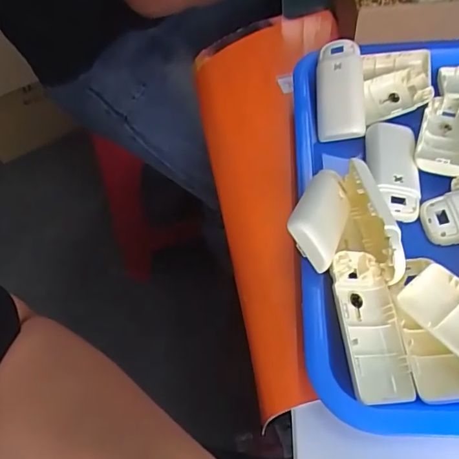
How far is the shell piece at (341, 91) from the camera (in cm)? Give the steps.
Opposite edges: (336, 40), (341, 139)
Real span ≈ 9.6 cm
Span in the image = √((341 − 336)² + (139 − 40)²) = 99 px
Focal length ≈ 490 px
Depth = focal length × real span ÷ span in the image = 490 × 9.6 ÷ 99 = 47.5 cm
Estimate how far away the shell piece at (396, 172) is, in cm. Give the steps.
Opposite edges: (387, 122), (398, 221)
Real span ≈ 8.7 cm
Span in the image = √((398 − 387)² + (221 − 122)²) = 100 px
Depth = focal length × real span ÷ span in the image = 490 × 8.7 ÷ 100 = 42.6 cm
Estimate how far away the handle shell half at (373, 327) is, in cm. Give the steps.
Opposite edges: (352, 250), (387, 404)
Real span ≈ 10.9 cm
Span in the image = √((387 − 352)² + (404 − 250)²) = 158 px
Depth = focal length × real span ÷ span in the image = 490 × 10.9 ÷ 158 = 33.8 cm
